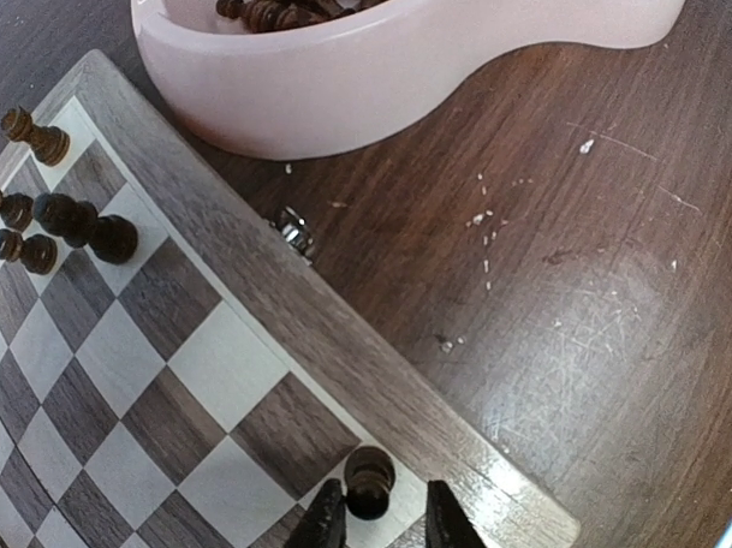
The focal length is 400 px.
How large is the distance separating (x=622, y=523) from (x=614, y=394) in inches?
2.35

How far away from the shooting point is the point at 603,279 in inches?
5.55

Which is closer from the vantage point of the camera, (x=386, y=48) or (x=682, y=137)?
(x=386, y=48)

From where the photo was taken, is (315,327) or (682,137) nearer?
(315,327)

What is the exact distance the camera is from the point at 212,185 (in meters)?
0.13

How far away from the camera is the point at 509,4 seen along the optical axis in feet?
0.42

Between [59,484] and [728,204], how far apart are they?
0.33 metres

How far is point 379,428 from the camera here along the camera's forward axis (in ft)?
0.38

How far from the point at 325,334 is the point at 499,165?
0.09m

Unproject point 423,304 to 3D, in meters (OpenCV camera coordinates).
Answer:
(0.021, 0.011, 0.143)

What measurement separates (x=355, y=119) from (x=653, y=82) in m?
0.15

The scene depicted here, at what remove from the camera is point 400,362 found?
11.7 cm

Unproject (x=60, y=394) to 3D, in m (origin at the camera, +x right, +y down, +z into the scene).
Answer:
(-0.117, 0.044, 0.119)

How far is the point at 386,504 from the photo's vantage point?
0.09 meters

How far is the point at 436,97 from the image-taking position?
150mm

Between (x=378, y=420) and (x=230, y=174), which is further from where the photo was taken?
(x=230, y=174)

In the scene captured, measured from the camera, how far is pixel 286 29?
0.476 feet

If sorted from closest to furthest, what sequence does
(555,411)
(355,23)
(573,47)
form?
1. (355,23)
2. (555,411)
3. (573,47)

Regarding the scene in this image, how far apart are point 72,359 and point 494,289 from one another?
16.0cm

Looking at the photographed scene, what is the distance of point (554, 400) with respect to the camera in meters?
0.14

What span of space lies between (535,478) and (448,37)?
0.546ft

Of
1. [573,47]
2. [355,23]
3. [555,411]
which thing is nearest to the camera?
[355,23]

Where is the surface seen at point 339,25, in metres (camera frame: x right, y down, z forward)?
(-0.008, -0.074, 0.105)
